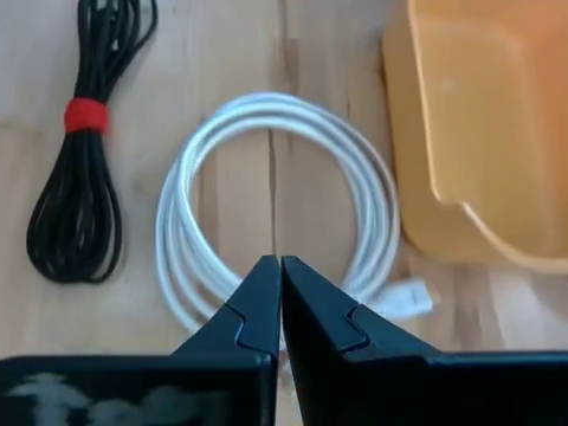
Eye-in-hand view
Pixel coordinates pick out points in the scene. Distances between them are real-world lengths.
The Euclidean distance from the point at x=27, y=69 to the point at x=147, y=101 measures 2.8 in.
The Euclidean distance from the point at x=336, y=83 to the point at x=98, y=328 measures 8.3 in.
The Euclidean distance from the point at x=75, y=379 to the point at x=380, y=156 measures 9.7 in.
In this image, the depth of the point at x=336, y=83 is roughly 10.4 in.
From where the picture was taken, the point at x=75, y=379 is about 1.2 in away.
